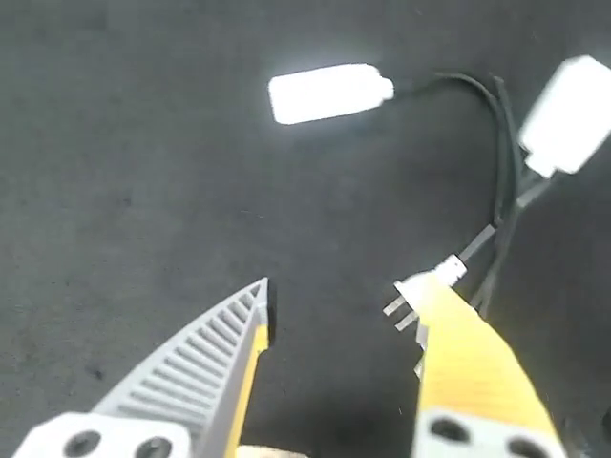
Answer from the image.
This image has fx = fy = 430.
So how far away from us is the spot at (415, 19) in this picture? Use centimetres. Answer in JSON. Answer: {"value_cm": 22.4}
At what distance from the camera does the spot at (461, 209) appear? Use centimetres. Answer in JSON. Answer: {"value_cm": 24.6}
Along the viewing direction, how far away is the spot at (69, 342)? Use centimetres. Answer in JSON. Answer: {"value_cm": 25.3}
how far between the spot at (461, 209) and the spot at (589, 314)
Use centimetres. Answer in JSON. Answer: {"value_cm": 10.7}
depth from camera for the spot at (342, 319)
Use centimetres. Answer in JSON. Answer: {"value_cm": 25.7}
